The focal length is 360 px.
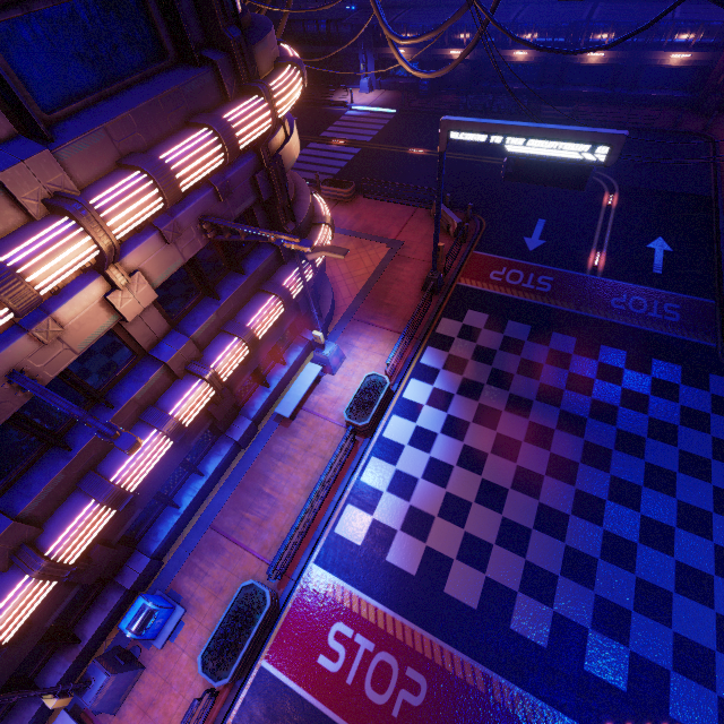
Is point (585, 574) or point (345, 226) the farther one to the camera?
point (345, 226)

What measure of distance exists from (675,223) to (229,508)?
24862 mm

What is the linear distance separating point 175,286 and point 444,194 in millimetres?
18509

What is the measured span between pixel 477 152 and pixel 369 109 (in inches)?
484

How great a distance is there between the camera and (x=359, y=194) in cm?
2330

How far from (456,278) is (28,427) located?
16.5m

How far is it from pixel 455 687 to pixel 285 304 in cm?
1134

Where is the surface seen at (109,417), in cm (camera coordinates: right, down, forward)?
(-584, 129, 836)

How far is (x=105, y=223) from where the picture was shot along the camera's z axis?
619 centimetres

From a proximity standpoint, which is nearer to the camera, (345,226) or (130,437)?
(130,437)

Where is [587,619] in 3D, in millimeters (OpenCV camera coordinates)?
(6025, 6871, 9664)

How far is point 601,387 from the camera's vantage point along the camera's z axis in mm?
13648

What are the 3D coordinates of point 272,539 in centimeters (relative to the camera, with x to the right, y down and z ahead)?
(-286, 562, 1149)

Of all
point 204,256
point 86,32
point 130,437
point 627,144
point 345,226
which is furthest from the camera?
point 627,144

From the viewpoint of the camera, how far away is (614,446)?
40.3ft

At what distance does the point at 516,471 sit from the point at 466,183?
18.6m

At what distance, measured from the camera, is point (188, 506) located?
11.8 meters

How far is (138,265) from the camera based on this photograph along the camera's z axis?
25.5 ft

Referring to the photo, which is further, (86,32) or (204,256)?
(204,256)

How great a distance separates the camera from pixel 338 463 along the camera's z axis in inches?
502

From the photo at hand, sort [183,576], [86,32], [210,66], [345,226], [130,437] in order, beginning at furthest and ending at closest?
[345,226] → [183,576] → [210,66] → [86,32] → [130,437]

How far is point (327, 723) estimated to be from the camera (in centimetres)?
899

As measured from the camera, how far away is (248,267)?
36.4 feet
